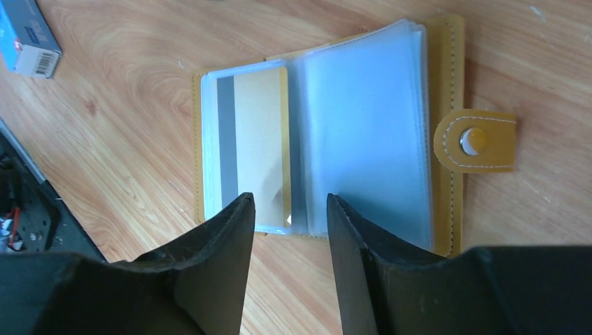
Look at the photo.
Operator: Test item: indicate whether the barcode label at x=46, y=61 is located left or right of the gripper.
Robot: left
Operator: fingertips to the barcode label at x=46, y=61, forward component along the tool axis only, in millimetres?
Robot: 186
